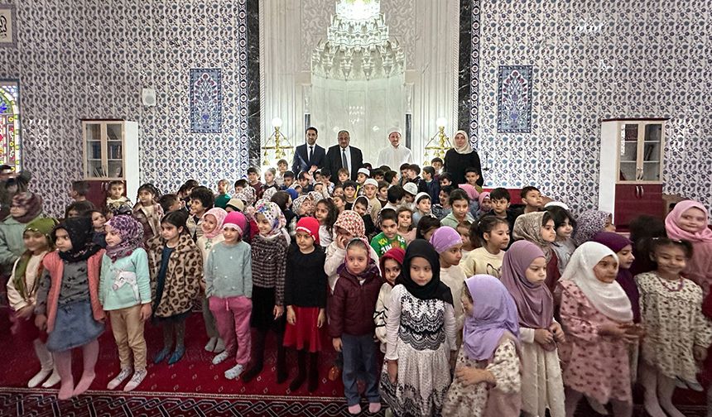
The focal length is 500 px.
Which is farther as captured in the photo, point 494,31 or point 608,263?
point 494,31

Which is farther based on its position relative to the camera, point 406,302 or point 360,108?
point 360,108

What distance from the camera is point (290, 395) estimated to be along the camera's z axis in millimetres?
3303

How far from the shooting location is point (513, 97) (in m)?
9.37

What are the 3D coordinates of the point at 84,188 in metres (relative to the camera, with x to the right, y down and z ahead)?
(-3.03, -0.23, 5.62)

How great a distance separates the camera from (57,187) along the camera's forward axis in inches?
380

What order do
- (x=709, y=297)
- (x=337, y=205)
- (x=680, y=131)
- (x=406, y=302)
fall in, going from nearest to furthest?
(x=406, y=302) < (x=709, y=297) < (x=337, y=205) < (x=680, y=131)

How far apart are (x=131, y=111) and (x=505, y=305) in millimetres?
9136

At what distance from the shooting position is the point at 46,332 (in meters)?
3.37

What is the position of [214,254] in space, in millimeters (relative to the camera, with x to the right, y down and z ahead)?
(-1001, 326, 3564)

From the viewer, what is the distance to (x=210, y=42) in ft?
31.2

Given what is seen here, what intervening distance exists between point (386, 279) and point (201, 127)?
760 cm

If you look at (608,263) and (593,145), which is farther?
(593,145)

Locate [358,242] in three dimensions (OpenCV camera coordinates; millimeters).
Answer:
(12, 203, 2975)

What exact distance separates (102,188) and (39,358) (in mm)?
6141

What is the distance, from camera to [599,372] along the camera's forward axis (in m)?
2.73

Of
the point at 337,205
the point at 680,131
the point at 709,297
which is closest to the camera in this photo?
the point at 709,297

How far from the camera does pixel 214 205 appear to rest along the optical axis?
550cm

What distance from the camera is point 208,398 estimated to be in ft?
10.8

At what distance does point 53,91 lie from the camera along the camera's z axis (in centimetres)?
961

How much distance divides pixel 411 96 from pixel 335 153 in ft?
8.75

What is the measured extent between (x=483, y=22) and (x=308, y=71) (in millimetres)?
3395

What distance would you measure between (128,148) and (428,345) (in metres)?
8.28
